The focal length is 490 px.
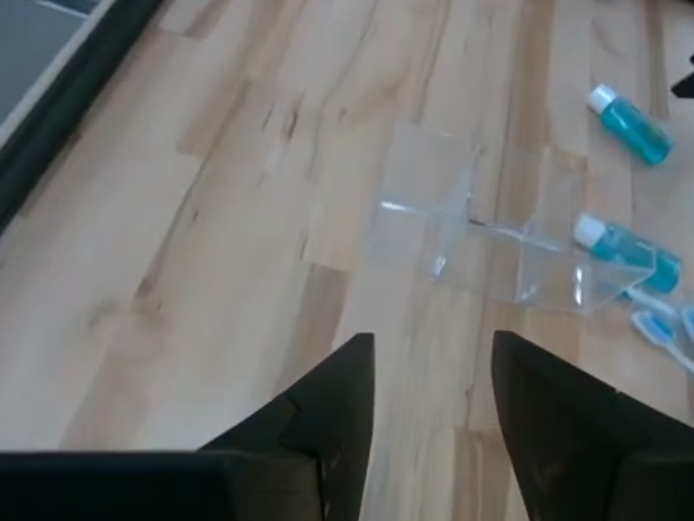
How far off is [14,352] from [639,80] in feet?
1.91

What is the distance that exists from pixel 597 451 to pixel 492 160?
1.244 feet

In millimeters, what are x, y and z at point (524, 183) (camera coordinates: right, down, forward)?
(152, -66, 402)

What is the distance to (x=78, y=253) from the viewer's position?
33.6 centimetres

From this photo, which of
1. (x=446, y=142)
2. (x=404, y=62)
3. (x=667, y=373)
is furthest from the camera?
(x=404, y=62)

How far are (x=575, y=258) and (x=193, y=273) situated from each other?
28.8cm

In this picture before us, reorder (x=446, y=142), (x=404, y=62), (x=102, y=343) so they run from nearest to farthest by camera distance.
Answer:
1. (x=102, y=343)
2. (x=446, y=142)
3. (x=404, y=62)

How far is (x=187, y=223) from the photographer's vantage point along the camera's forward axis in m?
0.35

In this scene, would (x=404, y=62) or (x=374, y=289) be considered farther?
(x=404, y=62)

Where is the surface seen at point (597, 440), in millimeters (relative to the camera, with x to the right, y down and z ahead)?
(32, 23, 59)

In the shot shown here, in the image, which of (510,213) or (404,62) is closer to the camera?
(510,213)

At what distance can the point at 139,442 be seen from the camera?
0.29 meters

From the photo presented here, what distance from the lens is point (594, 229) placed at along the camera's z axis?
371 mm

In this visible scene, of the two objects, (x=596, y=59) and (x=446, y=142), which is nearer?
(x=446, y=142)

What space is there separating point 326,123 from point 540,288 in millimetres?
218

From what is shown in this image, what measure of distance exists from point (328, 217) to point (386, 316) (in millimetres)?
87

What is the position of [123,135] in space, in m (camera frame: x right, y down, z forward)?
(-0.166, -0.093, 0.380)

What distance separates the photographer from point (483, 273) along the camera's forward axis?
1.183 feet

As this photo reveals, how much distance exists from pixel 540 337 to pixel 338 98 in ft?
0.84

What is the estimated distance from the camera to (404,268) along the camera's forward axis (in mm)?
355

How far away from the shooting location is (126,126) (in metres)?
0.38

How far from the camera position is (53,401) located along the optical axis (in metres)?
0.29

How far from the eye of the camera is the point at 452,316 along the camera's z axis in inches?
13.48
